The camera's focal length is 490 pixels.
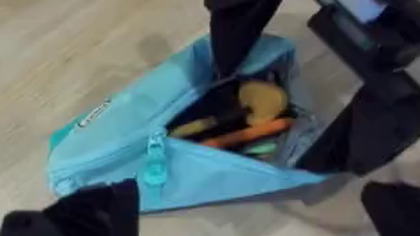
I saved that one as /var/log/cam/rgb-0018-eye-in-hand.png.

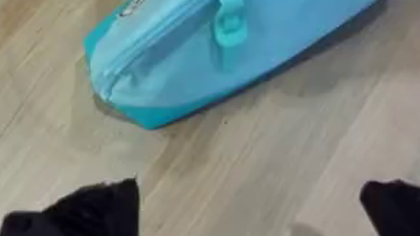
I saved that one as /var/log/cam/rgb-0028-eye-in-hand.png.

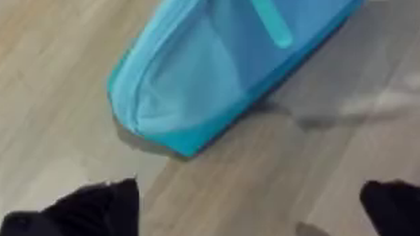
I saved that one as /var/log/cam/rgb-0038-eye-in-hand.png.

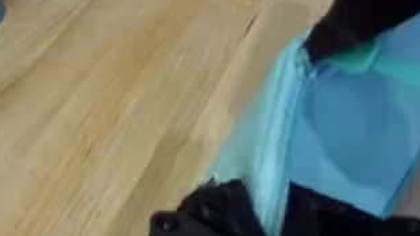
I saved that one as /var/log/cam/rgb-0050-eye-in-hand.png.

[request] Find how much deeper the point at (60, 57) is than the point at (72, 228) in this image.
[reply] 0.10 m
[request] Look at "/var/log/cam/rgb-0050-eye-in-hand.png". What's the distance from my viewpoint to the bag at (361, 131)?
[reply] 0.23 m
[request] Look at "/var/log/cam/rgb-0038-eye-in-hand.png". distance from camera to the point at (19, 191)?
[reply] 0.30 m
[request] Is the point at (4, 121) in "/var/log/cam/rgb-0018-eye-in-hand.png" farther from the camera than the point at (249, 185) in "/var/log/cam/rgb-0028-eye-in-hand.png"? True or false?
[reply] true
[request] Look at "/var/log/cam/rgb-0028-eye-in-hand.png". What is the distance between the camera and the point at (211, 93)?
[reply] 0.31 m
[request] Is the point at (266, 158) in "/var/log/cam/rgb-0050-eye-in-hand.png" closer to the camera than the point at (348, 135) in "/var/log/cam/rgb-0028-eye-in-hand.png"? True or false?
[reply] true
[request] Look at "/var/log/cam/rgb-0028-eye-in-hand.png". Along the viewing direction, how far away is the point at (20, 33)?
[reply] 0.34 m
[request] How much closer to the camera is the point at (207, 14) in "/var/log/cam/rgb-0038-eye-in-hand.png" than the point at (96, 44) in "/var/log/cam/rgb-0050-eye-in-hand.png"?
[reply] 0.12 m
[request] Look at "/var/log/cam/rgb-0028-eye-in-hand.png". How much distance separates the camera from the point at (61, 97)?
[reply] 0.33 m
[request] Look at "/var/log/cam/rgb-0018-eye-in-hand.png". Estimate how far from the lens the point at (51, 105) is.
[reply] 0.44 m
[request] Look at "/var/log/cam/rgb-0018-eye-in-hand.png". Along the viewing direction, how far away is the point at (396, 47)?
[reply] 0.30 m
